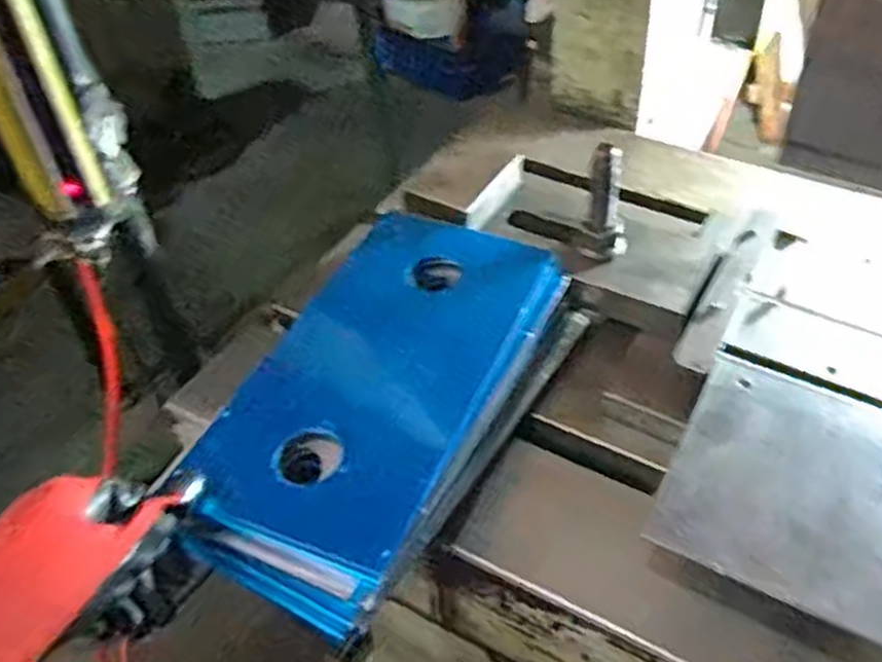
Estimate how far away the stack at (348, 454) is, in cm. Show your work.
Endpoints: (508, 238), (244, 588)
Actual size: about 29.5 cm
Apparent size = sqrt((508 - 244)^2 + (588 - 238)^2) = 438 px
Focal length: about 800 px
Depth = focal length * actual size / apparent size = 800 * 29.5 / 438 = 53.9 cm
